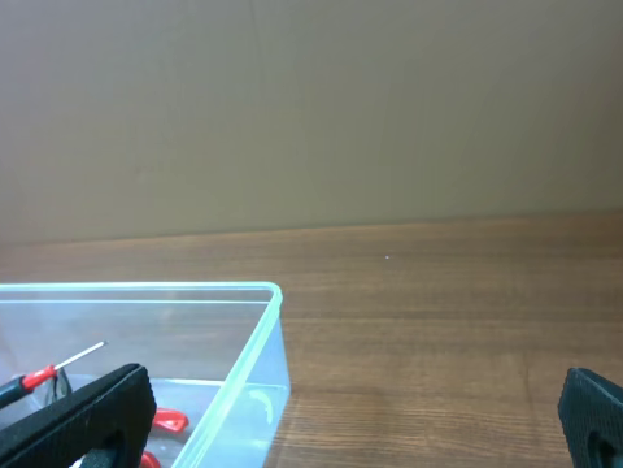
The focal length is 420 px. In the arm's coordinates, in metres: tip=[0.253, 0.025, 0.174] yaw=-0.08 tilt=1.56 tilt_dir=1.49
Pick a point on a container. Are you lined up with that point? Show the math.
Container: at (196, 330)
Where the gripper would land, going straight down: below the image
Error right in the image: about -0.153 m
Error up in the image: about 0.212 m
Image right, in the arm's axes = (cos(yaw), sin(yaw)) = (cos(-0.08), sin(-0.08)) = (0.997, -0.080)
Image up, in the arm's axes = (-sin(yaw), cos(yaw)) = (0.080, 0.997)
Move = error right * image right + error up * image up = -0.153 * (0.997, -0.080) + 0.212 * (0.080, 0.997) = (-0.136, 0.224) m
Goal = tip + move = (0.253, 0.025) + (-0.136, 0.224) = (0.117, 0.249) m
Distance to move = sqrt((-0.136)^2 + 0.224^2) = 0.262 m
Lined up (within 0.02 m)? 0.262 >= 0.02, so no
